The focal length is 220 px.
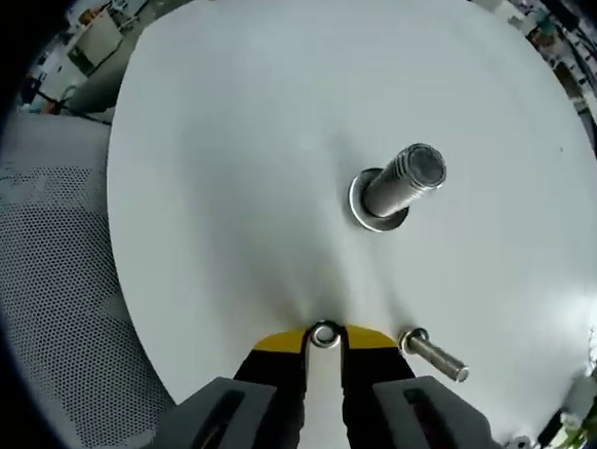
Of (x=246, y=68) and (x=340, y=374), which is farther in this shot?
(x=246, y=68)

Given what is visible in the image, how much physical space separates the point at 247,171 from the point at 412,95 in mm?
151

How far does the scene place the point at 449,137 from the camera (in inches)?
5.45

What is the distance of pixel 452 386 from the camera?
0.353ft

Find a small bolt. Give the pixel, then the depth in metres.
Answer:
(435, 357), 0.079 metres

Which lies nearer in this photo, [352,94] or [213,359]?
[213,359]

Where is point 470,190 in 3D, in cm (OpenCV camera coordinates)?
(13.5, -2.9, 13.2)

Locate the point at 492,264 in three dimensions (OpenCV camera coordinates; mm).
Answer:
(158, 32, 123)

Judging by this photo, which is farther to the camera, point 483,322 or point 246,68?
point 246,68

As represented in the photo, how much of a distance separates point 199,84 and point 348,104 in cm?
13.2

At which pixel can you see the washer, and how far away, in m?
[325,335], 0.120 m

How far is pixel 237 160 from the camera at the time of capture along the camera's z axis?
5.46 inches

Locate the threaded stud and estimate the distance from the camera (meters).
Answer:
[400,184], 0.074 meters

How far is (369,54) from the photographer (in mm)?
151

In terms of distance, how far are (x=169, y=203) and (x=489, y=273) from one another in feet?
0.83

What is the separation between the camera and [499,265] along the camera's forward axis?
0.12m

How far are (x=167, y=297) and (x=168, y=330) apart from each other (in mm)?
25

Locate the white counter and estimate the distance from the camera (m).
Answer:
(228, 140), 0.141 m

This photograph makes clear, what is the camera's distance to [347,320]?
0.401 ft

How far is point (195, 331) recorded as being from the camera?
12.3cm

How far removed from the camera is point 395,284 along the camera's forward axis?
0.408ft
